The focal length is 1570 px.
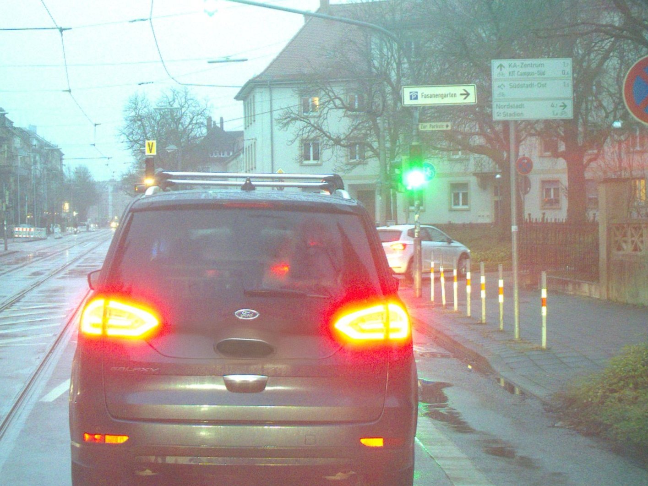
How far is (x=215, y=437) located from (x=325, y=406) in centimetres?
55

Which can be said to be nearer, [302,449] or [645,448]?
[302,449]

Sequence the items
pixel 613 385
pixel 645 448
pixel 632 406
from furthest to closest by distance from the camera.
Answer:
1. pixel 613 385
2. pixel 632 406
3. pixel 645 448

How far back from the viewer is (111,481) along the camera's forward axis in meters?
7.47

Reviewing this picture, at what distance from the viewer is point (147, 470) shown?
7.54 meters

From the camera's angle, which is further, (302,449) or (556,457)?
(556,457)

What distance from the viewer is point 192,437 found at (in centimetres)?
745

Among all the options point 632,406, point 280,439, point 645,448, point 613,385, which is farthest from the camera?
point 613,385

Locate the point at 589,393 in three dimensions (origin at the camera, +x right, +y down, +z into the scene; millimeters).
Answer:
(2226, 1254, 13218)

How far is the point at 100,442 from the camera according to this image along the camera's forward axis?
7.46 meters

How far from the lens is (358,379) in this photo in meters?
7.60

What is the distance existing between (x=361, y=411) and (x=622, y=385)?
5367 millimetres

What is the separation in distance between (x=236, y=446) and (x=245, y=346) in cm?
48

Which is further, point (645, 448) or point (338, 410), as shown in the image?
point (645, 448)

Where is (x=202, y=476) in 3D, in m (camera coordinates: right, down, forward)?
(-0.58, 1.10, 7.44)

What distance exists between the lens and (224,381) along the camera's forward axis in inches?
295

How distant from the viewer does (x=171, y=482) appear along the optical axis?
7560mm

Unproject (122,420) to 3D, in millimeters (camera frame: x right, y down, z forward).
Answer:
(-966, 844, 7508)

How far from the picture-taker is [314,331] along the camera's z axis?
755 cm

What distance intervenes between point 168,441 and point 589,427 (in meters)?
5.76

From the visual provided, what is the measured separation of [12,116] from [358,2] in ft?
49.2

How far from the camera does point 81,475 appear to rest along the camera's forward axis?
7.55m

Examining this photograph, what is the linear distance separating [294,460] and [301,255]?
3.21 feet
